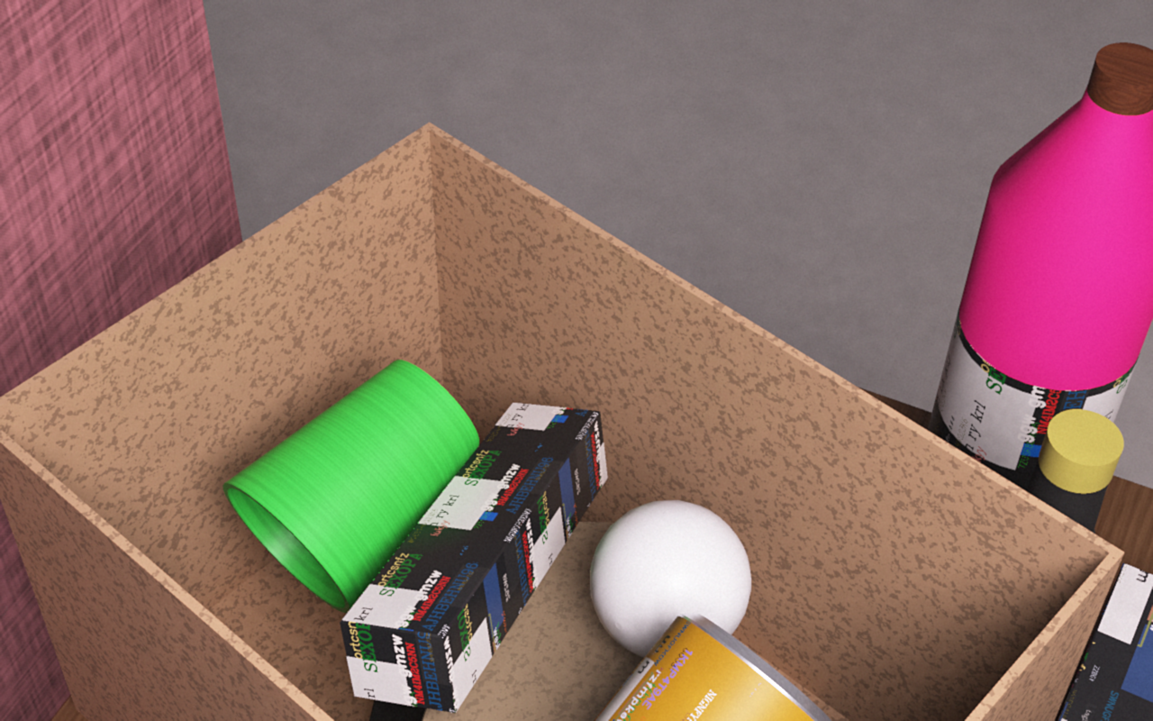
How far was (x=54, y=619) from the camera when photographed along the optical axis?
782 mm

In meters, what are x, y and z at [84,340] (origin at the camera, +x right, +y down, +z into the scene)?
(-0.305, -0.013, 1.060)

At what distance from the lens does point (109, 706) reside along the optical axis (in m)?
0.800

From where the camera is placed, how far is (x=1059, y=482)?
2.246 ft

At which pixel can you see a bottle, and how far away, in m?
(1057,276), 0.755 m

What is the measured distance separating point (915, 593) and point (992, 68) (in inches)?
66.67

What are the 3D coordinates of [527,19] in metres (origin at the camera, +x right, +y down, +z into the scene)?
(-0.068, -0.475, 2.378)

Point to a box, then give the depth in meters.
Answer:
(475, 559), 0.709 meters

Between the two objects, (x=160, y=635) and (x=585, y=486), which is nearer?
(x=160, y=635)

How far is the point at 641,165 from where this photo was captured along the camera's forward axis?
216.8 cm

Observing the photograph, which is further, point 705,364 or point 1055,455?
point 705,364

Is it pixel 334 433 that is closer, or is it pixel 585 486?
pixel 334 433

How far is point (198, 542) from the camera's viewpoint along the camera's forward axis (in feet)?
2.798

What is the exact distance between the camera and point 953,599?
2.430 ft

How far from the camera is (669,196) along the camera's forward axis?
2129mm

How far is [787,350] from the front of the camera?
727 mm

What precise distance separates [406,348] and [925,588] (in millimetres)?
309

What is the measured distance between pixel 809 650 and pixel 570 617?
6.16 inches

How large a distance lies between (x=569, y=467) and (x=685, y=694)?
194 mm
